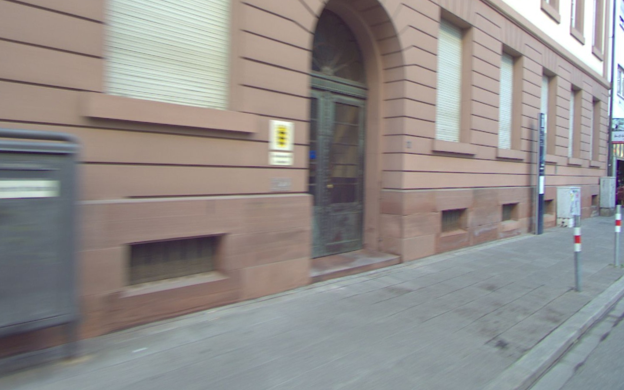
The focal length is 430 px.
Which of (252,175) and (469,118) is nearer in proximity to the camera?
(252,175)

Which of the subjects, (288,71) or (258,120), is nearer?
(258,120)

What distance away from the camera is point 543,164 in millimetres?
10276

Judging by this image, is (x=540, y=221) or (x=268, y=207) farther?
(x=540, y=221)

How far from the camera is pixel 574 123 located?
13908 mm

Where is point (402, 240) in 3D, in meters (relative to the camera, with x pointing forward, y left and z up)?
(6.64, -1.37, -0.67)

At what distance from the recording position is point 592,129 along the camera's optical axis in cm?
1468

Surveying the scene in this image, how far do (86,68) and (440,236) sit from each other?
589cm

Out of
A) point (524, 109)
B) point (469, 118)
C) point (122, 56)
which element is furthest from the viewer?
point (524, 109)

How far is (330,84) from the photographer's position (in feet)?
20.5

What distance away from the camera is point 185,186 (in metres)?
3.99

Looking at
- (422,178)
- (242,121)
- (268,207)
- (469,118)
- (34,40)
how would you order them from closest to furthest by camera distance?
(34,40) → (242,121) → (268,207) → (422,178) → (469,118)

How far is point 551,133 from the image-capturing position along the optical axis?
12.2 meters

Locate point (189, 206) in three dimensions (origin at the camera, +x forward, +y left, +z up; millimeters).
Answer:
(3967, 1134, -100)

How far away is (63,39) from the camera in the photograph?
10.4 ft

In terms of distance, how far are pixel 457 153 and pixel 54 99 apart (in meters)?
6.49

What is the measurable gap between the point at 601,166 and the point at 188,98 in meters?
16.6

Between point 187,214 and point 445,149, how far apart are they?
5.04m

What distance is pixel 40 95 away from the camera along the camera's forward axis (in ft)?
10.1

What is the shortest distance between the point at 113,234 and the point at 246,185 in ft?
4.67

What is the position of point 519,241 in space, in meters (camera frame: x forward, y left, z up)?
(8.92, -4.22, -0.91)

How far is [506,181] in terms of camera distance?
31.2 ft

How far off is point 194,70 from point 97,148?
130 cm
